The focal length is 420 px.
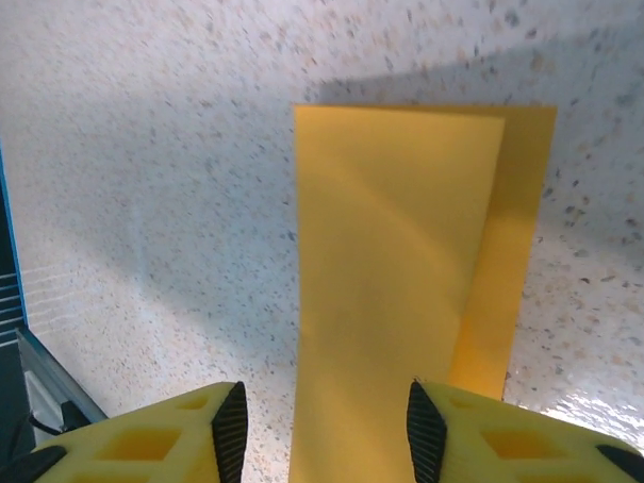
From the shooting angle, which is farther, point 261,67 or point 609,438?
point 261,67

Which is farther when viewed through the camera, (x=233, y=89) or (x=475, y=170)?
(x=233, y=89)

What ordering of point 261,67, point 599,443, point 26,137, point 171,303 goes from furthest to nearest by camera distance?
point 26,137 > point 171,303 > point 261,67 > point 599,443

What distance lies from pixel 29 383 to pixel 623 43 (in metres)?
0.811

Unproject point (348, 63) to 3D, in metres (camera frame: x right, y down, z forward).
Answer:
(0.011, -0.070, 0.165)

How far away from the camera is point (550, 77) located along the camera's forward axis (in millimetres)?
120

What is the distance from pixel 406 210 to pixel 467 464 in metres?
0.100

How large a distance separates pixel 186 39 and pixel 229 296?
14.7 centimetres

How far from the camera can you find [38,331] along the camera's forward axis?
0.561 m

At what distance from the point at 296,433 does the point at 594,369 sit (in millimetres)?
149

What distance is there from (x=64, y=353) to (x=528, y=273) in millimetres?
541

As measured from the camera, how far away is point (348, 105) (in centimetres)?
16.8

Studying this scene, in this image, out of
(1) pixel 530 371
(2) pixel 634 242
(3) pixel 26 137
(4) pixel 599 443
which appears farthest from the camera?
(3) pixel 26 137

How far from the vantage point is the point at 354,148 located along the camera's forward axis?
0.159 m

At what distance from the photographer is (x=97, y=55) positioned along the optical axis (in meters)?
0.306

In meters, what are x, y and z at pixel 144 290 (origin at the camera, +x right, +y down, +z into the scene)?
(-0.138, 0.038, 0.321)

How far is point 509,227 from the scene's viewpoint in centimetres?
13.5

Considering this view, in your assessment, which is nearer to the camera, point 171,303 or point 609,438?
point 609,438

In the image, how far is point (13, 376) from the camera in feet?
2.186

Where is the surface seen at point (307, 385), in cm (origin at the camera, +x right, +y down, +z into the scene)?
(-0.7, 7.2, 20.5)

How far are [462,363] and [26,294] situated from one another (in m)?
0.627

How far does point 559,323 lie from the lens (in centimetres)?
13.0

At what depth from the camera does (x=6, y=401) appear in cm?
66.8
